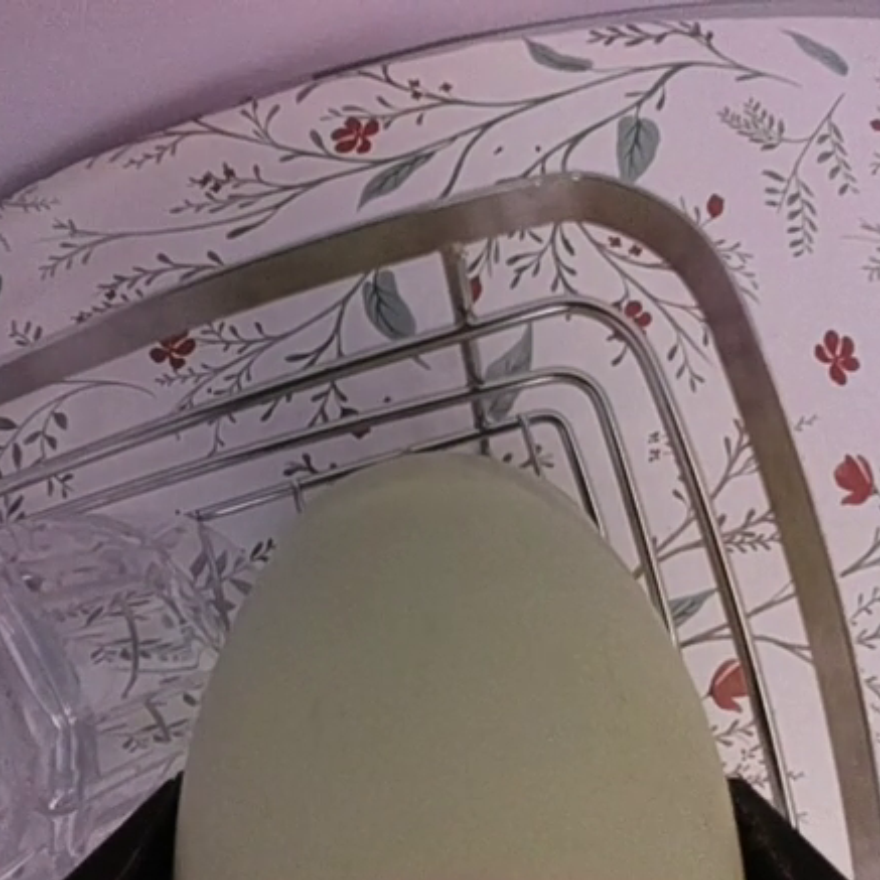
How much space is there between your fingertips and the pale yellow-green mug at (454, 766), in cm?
3.5 cm
